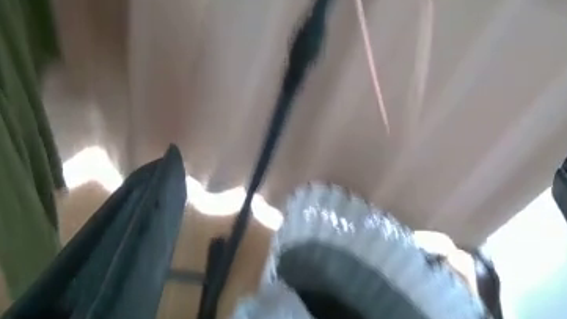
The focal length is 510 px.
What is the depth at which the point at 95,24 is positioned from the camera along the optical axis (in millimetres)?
864

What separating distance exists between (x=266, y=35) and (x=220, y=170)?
0.401 metres

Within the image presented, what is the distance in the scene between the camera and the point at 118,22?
0.863 meters

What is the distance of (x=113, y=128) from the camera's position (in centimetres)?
105.8

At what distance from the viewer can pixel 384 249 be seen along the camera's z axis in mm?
818

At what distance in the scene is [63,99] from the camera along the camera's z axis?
0.980 m

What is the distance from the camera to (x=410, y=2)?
33.22 inches

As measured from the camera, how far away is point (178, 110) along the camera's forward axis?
1.034m

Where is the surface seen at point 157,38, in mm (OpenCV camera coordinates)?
(-209, -203, 896)

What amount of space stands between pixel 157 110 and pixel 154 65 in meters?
0.116

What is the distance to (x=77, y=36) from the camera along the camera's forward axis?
0.871 m

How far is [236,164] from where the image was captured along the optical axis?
117.9 cm

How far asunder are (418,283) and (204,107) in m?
0.535

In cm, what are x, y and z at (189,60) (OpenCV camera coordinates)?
(-16.4, -17.5, 93.7)

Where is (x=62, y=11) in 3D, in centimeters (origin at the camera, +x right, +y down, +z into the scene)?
(-34.1, -22.8, 83.6)

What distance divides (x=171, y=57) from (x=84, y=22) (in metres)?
0.148
